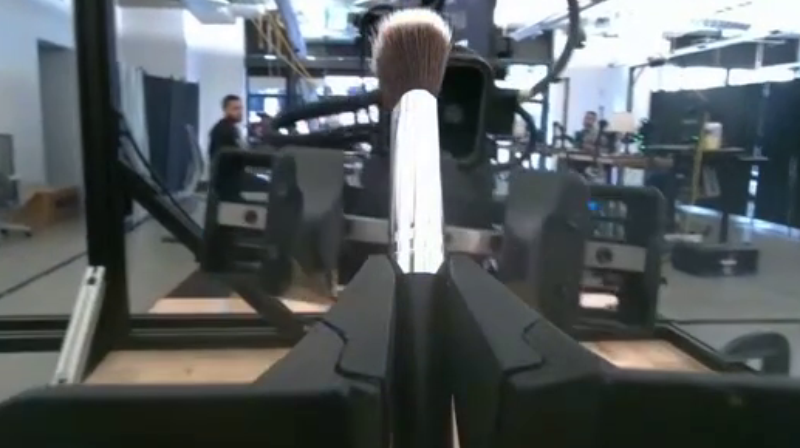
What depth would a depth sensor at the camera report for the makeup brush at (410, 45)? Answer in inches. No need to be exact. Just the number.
5
